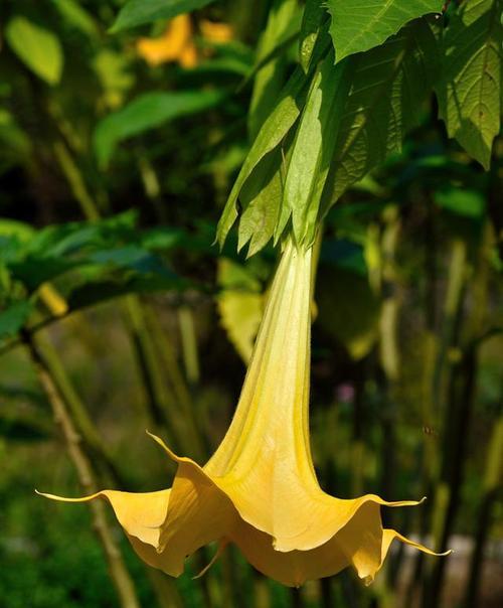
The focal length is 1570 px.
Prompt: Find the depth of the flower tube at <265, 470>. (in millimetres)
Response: The distance between the lens and the flower tube at <265, 470> is 857 mm.

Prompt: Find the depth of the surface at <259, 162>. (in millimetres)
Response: The distance between the lens and the surface at <259, 162> is 911 mm.

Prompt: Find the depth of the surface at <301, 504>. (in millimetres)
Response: The distance between the lens and the surface at <301, 504> is 830 mm.

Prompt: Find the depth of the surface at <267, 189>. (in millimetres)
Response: The distance between the lens and the surface at <267, 189> is 912 mm.

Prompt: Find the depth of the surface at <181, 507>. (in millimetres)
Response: The distance between the lens and the surface at <181, 507> is 816 mm.

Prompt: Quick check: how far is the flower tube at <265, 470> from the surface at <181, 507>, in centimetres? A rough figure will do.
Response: Going straight from the flower tube at <265, 470> to the surface at <181, 507> covers 6 cm.

